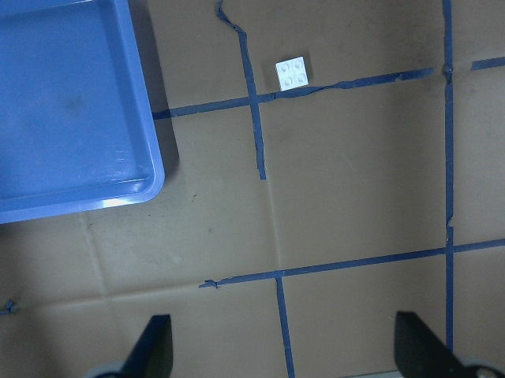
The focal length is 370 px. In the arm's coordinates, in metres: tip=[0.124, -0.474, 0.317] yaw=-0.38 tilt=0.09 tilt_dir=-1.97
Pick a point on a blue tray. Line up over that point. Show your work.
Blue tray: at (80, 150)
Going straight down, the gripper lands at: (263, 182)
Error right in the picture: about -0.234 m
Error up in the picture: about 0.047 m
Picture right, in the arm's axes = (cos(yaw), sin(yaw)) = (cos(-0.38), sin(-0.38)) = (0.929, -0.371)
Picture up, in the arm's axes = (-sin(yaw), cos(yaw)) = (0.371, 0.929)
Move = error right * picture right + error up * picture up = -0.234 * (0.929, -0.371) + 0.047 * (0.371, 0.929) = (-0.200, 0.130) m
Goal = tip + move = (0.124, -0.474) + (-0.200, 0.130) = (-0.076, -0.344) m
Length of the move = sqrt((-0.200)^2 + 0.130^2) = 0.239 m
Lined up before the move (within 0.02 m)? 0.239 >= 0.02, so no
